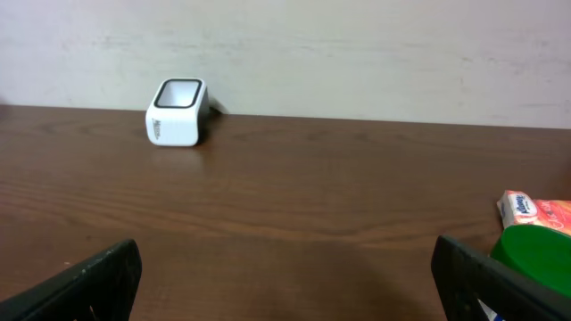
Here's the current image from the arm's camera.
How should I move, left or right, to get my gripper in line with the scanner?

left

How should I move, left or right, to get my gripper in line with the bottle?

right

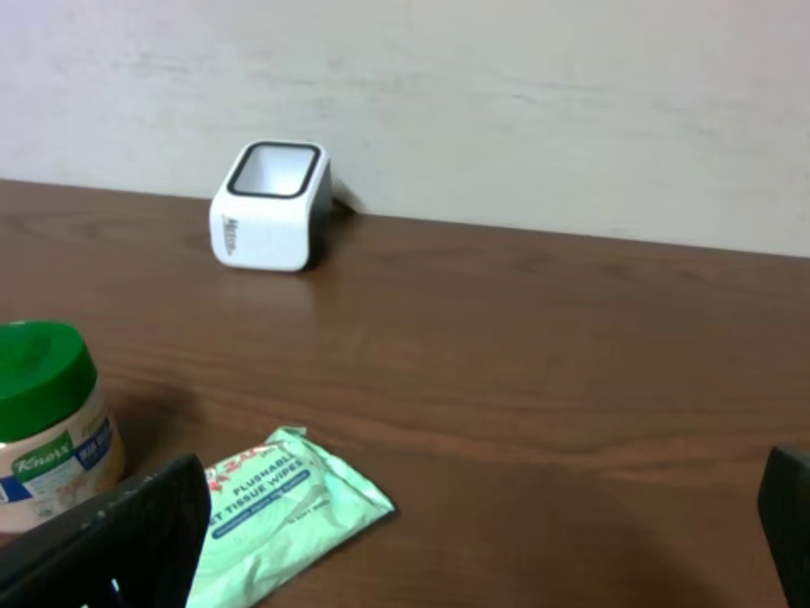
How should I move, left or right, to get my gripper in line with the green-lidded jar at 19,414?

left

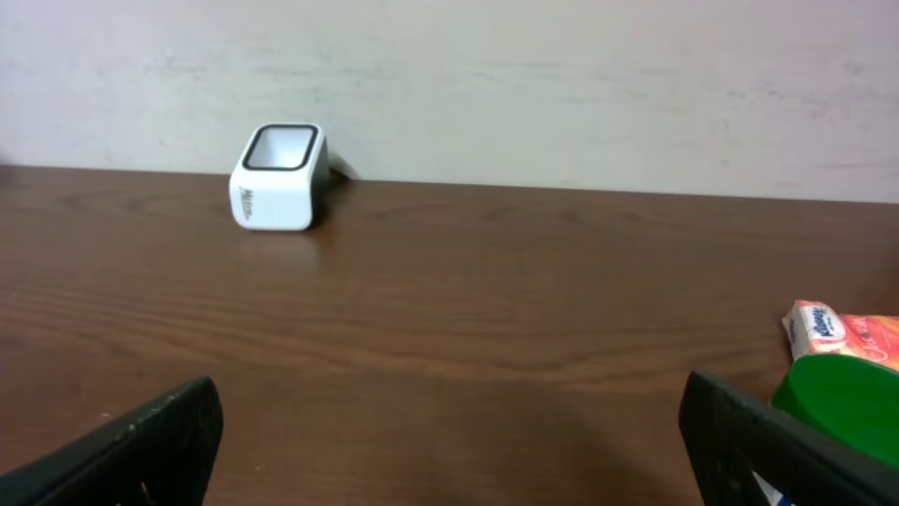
How should I move, left or right, to get my gripper in line with the green-lidded white bottle at 843,397?

right

